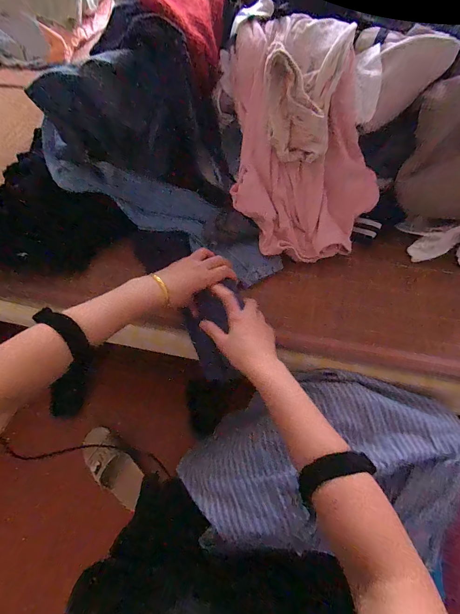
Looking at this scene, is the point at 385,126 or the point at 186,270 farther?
the point at 385,126

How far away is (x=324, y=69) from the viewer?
459 millimetres

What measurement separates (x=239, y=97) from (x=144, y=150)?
20.4cm

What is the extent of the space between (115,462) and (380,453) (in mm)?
675

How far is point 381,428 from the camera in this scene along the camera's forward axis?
0.414 meters

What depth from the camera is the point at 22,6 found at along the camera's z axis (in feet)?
3.373

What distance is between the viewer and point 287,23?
522mm

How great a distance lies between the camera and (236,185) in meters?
0.532

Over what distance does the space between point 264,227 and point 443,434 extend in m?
0.425

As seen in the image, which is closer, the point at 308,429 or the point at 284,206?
the point at 308,429

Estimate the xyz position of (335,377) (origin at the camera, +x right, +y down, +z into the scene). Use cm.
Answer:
(16.9, 11.3, 46.6)

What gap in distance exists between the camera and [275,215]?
21.23 inches

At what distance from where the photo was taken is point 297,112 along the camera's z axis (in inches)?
18.20

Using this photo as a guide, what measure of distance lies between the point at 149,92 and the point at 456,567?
1.077m

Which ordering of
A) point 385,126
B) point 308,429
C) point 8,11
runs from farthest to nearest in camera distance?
point 8,11 > point 385,126 > point 308,429

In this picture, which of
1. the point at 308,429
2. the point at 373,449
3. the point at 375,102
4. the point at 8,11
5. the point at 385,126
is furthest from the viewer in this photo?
the point at 8,11

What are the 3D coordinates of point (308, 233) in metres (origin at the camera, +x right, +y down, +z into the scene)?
(0.146, -0.138, 0.544)

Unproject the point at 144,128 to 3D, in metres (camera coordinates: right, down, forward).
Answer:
(-0.161, -0.337, 0.550)

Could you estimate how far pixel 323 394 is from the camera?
0.454 metres

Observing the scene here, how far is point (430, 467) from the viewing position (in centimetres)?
39.2

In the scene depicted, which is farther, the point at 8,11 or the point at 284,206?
the point at 8,11

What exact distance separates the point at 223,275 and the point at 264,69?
34.0 cm

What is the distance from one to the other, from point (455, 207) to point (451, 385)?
315 millimetres
